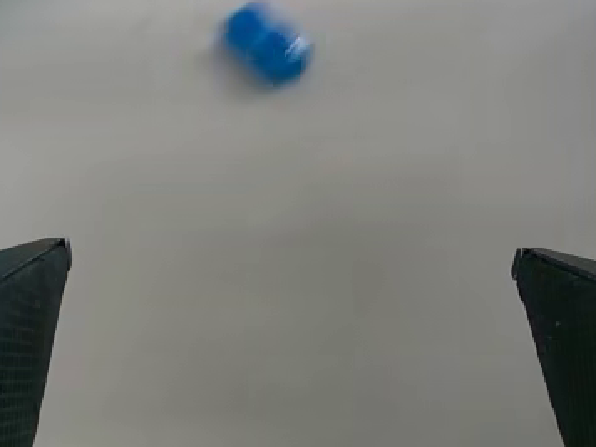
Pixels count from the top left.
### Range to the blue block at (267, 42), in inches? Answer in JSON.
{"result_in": 8.3}

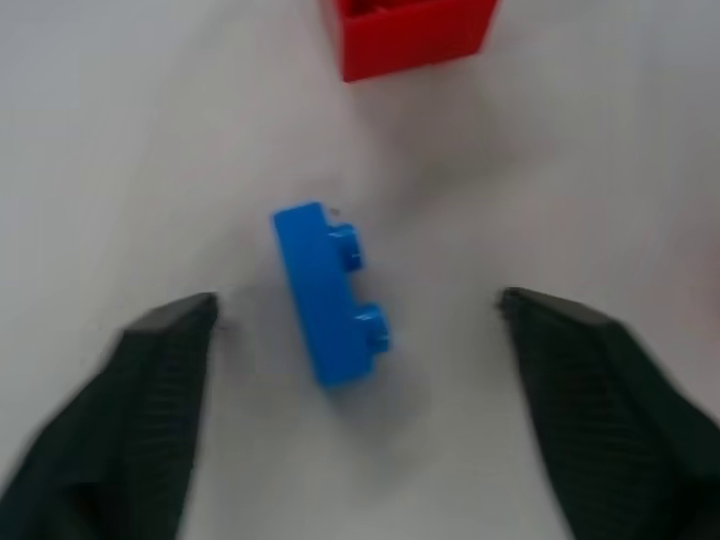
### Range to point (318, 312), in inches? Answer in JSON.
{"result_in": 3.6}

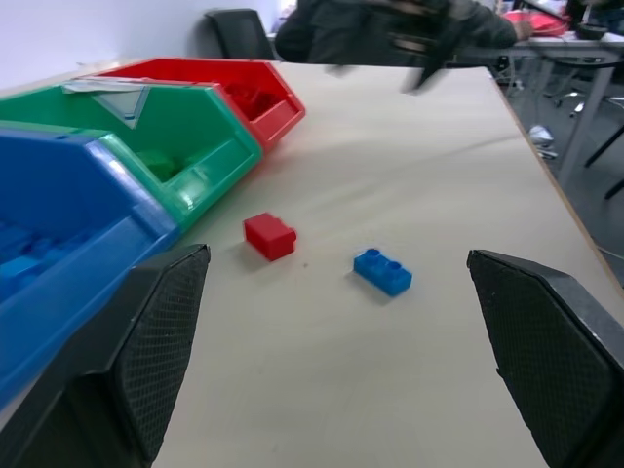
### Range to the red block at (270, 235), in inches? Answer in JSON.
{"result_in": 9.0}

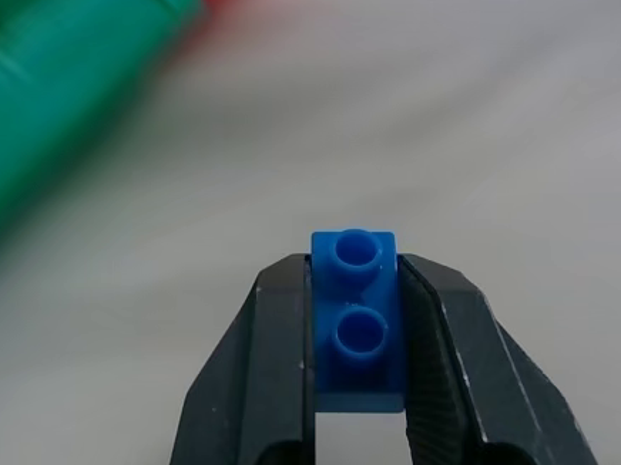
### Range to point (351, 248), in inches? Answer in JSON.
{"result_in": 3.8}

